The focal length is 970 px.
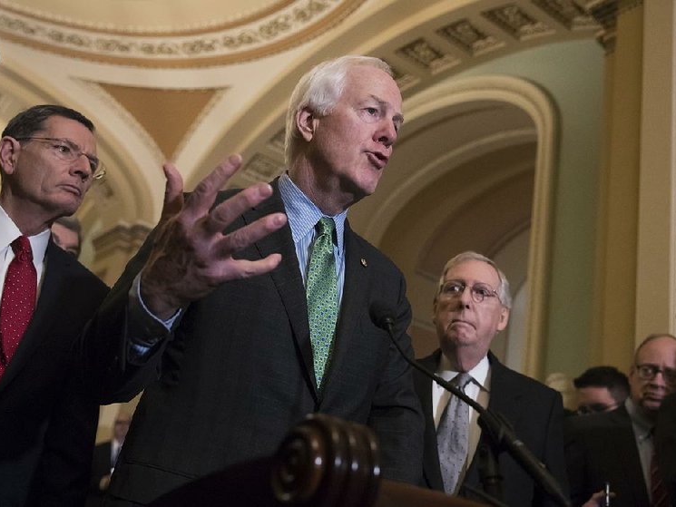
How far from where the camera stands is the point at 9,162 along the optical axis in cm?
251

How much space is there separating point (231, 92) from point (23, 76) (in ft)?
7.41

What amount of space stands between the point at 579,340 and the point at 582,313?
0.67 feet

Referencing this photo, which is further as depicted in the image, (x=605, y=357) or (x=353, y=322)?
(x=605, y=357)

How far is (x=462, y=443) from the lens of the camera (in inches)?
119

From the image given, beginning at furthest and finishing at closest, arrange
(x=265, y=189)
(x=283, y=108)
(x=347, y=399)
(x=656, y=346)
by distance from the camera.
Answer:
(x=283, y=108)
(x=656, y=346)
(x=347, y=399)
(x=265, y=189)

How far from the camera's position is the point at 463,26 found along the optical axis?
8242 millimetres

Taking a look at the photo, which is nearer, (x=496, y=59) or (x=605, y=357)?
(x=605, y=357)

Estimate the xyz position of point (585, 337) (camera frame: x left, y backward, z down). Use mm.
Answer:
(-1814, -7111, 618)

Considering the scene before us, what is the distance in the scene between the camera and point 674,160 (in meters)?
5.10

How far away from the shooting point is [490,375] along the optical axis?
3.29m

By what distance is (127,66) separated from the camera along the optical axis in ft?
35.7

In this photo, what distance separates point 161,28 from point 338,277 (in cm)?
911

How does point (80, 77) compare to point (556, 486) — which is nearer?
point (556, 486)

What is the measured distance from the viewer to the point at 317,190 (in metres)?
2.21

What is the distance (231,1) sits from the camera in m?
10.1

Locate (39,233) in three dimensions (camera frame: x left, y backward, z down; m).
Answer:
(0.75, -2.45, -0.05)

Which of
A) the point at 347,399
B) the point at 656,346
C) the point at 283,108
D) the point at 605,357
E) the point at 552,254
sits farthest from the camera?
the point at 283,108

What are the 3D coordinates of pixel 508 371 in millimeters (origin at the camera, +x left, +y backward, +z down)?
(-573, -3265, 396)

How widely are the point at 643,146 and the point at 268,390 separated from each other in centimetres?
395

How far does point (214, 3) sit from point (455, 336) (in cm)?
772

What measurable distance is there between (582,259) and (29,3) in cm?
667

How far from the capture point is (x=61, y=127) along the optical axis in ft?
8.23
